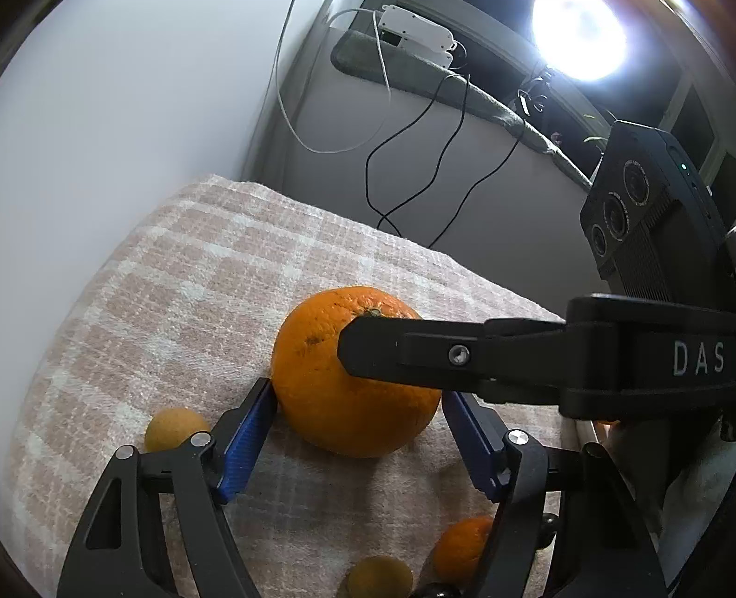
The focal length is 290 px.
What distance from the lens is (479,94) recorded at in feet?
1.199

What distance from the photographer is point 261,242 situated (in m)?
0.185

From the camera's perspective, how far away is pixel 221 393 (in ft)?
0.365

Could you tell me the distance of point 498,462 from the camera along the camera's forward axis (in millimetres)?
66

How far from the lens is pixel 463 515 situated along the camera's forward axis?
114 millimetres

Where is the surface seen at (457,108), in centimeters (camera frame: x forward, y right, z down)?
(37.8, 14.9, -31.3)

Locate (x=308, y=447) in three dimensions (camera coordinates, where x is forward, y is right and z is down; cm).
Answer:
(11.2, -2.6, 6.6)

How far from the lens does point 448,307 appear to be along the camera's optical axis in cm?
22.3

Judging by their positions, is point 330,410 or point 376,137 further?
point 376,137

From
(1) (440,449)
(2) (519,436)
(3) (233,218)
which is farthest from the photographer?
(3) (233,218)

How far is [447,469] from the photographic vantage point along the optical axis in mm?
131

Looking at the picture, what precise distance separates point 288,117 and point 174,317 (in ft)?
1.424

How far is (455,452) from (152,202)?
0.276 meters

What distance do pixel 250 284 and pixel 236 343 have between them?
42 mm

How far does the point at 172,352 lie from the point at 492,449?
13.7cm

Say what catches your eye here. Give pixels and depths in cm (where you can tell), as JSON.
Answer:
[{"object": "large orange", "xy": [347, 377], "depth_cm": 9.2}, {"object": "checked cloth", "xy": [204, 285], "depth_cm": 14.3}, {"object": "mandarin", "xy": [459, 547]}]

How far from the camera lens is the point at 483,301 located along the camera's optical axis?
0.845 feet

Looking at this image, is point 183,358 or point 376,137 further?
point 376,137
